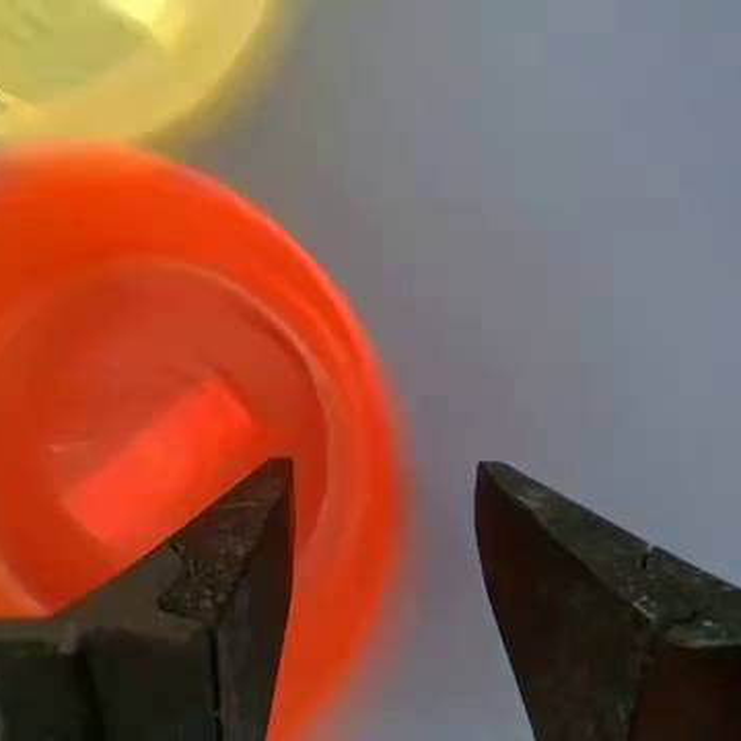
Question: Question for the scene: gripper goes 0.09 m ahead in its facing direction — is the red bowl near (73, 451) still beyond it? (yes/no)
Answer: no

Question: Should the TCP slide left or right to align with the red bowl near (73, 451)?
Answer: left

